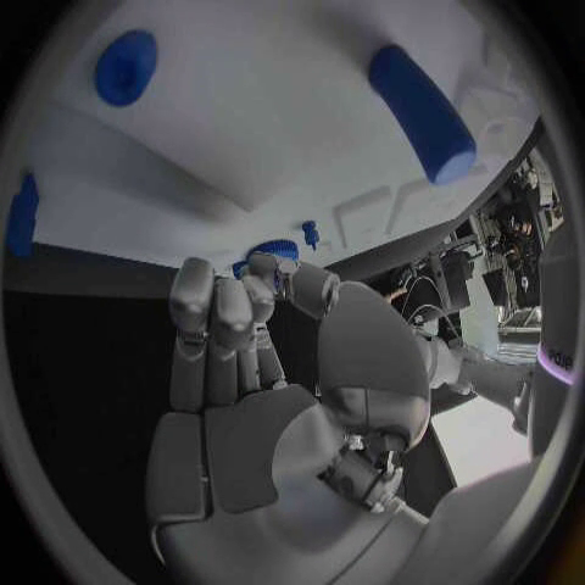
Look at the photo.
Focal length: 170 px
**Question:** Tell me how far into the scene the gear at (x=284, y=248) sits, measured from the camera. Answer in millimetres.
**Answer:** The distance from the camera to the gear at (x=284, y=248) is 164 mm.

**Question:** how far the surface at (x=216, y=224) from the gear at (x=284, y=248)
Answer in millimetres.
**Answer:** A string stretched from the surface at (x=216, y=224) to the gear at (x=284, y=248) would measure 71 mm.

**Question:** Which is nearer to us in this shot, the surface at (x=355, y=135) or the surface at (x=319, y=235)?
**Answer:** Of the surface at (x=319, y=235) and the surface at (x=355, y=135), the one nearer the lens is the surface at (x=355, y=135).

**Question:** Distance of the surface at (x=316, y=223) from the lens (millimetres)?
**Answer:** Along the camera's viewing axis, the surface at (x=316, y=223) is 153 mm out.

**Question:** Can you tell how far the surface at (x=154, y=217) is from the camera (millimetres)?
**Answer:** The distance from the camera to the surface at (x=154, y=217) is 82 mm.

**Question:** distance from camera to the surface at (x=216, y=224) (millimetres)?
**Answer:** Measured from the camera, the surface at (x=216, y=224) is 115 mm away.

